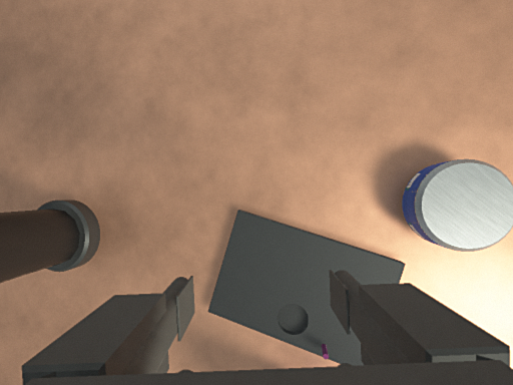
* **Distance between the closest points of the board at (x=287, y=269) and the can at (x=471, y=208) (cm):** 3.1
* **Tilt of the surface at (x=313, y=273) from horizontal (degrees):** 0
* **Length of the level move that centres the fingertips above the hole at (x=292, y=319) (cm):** 8.8
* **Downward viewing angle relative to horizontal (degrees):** 81
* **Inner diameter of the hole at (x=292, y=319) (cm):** 3.4
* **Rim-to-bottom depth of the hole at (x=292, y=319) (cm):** 0.6
